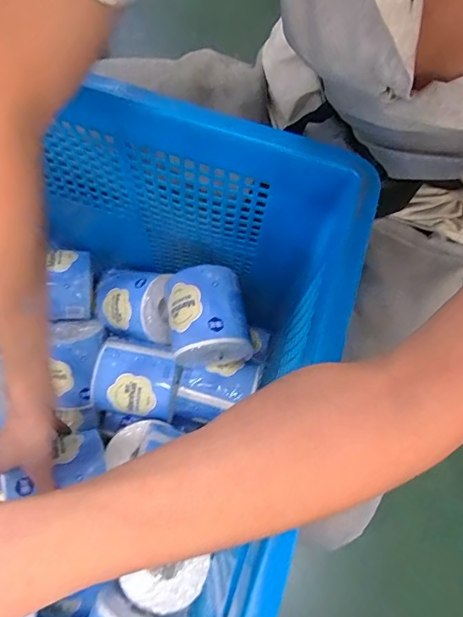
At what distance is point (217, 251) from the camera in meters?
0.539

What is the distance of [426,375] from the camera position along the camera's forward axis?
23.2cm

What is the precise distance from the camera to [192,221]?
0.478 m

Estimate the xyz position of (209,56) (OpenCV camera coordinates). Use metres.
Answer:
(-0.027, -0.315, 0.538)

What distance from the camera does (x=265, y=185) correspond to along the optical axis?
0.397 meters

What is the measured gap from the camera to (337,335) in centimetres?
30.9

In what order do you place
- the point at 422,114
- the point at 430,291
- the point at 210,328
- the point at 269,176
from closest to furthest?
the point at 422,114, the point at 269,176, the point at 430,291, the point at 210,328

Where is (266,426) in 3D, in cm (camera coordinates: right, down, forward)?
(1.9, 6.3, 23.1)

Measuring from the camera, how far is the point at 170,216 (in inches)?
19.09

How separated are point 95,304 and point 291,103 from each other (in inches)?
15.39

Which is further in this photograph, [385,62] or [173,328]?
[173,328]

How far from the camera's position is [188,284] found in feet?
1.803

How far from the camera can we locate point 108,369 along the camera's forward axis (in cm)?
56.6

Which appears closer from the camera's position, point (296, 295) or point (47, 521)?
point (47, 521)

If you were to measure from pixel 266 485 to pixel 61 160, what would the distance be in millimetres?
405

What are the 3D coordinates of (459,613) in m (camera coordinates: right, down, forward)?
(0.419, 0.560, 0.790)

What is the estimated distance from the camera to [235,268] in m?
0.570

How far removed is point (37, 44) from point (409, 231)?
390 mm

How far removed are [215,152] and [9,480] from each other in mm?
397

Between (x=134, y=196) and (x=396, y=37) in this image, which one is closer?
(x=396, y=37)

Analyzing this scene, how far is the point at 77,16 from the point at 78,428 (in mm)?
540

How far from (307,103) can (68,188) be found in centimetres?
29.3

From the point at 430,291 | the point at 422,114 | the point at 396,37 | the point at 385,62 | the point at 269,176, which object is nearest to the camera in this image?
the point at 396,37
